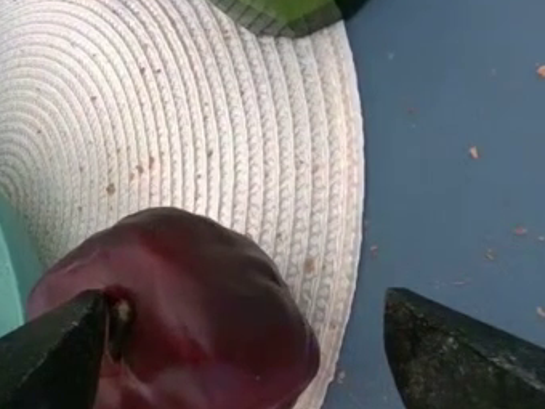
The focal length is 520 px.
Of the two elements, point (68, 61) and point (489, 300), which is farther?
point (68, 61)

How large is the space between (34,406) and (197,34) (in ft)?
0.522

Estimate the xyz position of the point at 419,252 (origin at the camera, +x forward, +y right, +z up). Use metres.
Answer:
(0.149, 0.039, -0.013)

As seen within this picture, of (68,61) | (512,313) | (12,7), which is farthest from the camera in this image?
(12,7)

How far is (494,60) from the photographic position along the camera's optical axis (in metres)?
0.148

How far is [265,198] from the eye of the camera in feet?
0.566

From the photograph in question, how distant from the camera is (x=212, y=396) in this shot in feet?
0.322

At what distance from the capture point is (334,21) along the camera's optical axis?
169 mm

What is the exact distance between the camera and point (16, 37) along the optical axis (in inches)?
10.00

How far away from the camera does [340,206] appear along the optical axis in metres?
0.160

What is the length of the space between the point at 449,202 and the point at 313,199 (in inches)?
1.51

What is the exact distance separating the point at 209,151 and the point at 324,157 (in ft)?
0.145

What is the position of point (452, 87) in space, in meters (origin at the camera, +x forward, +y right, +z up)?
(0.152, 0.048, 0.032)

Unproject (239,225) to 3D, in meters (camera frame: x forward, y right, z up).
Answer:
(0.175, -0.012, -0.007)

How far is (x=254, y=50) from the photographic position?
183 millimetres

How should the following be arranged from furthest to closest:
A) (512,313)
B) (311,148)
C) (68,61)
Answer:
(68,61) > (311,148) > (512,313)

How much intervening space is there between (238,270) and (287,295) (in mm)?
17

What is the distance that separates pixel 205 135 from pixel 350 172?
0.185 ft

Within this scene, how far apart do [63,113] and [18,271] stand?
0.088 metres

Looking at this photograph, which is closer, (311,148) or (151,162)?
(311,148)

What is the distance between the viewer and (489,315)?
0.139 metres

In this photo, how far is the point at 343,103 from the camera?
6.48 inches

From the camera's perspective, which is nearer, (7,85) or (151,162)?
(151,162)
